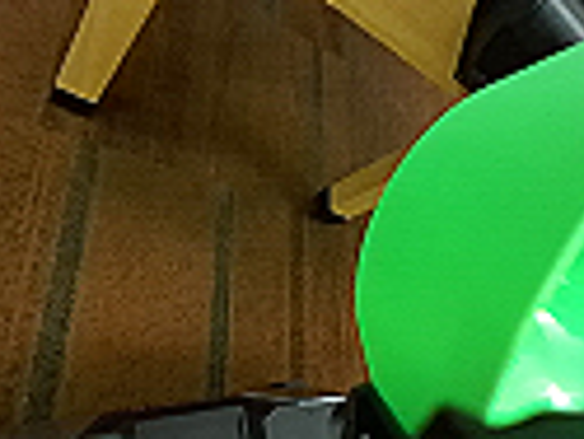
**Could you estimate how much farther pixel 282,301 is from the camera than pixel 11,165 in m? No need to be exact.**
approximately 0.27 m

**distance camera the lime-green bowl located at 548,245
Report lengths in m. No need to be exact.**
approximately 0.08 m

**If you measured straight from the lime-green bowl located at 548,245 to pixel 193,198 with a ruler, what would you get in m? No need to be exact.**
approximately 0.98 m

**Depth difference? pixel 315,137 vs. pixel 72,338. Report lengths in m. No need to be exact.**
approximately 0.52 m

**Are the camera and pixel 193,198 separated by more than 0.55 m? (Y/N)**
Y

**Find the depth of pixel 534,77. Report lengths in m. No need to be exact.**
approximately 0.11 m

